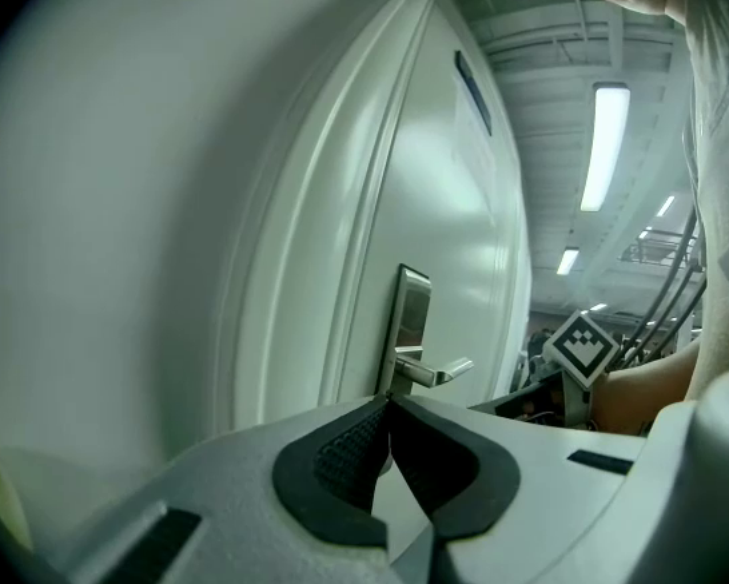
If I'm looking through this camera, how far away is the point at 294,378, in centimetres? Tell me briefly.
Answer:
The point at 294,378 is at a depth of 13.8 centimetres.
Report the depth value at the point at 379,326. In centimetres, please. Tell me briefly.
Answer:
From the lens, the point at 379,326 is about 23.0 centimetres away.
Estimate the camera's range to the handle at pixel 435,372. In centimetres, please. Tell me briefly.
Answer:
The range from the camera to the handle at pixel 435,372 is 21.8 centimetres.
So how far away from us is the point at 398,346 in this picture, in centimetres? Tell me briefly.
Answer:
Measured from the camera, the point at 398,346 is 23.8 centimetres away.
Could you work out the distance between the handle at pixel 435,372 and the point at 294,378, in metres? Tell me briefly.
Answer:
As the crow flies, the handle at pixel 435,372 to the point at 294,378 is 0.160 metres.
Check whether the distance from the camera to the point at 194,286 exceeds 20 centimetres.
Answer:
no
